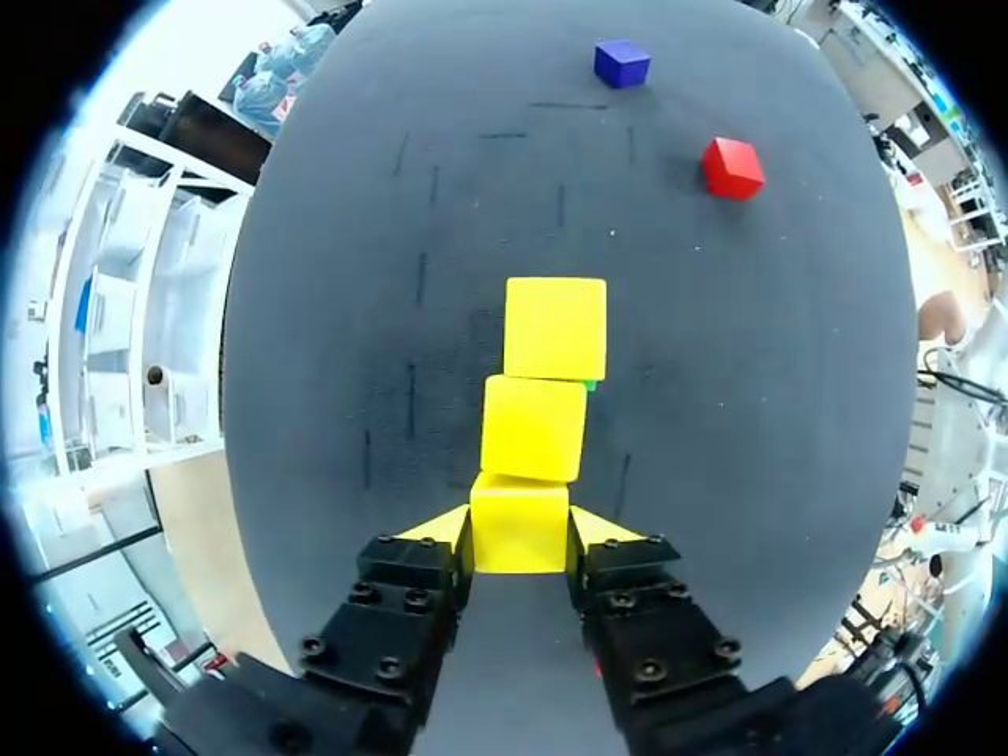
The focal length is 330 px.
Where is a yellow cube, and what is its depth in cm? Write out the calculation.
Pixel: (555, 315)
Edge pixels: (555, 277), (555, 378)
Span in the image = 378 - 277 = 101 px
Actual span ≈ 3.0 cm
Distance from the camera = focal length × actual span / span in the image = 330 × 3.0 / 101 = 9.8 cm
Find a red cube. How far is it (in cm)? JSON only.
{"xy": [733, 169], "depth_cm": 13.5}
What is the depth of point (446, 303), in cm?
19.1
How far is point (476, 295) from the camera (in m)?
0.188
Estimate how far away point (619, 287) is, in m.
0.177
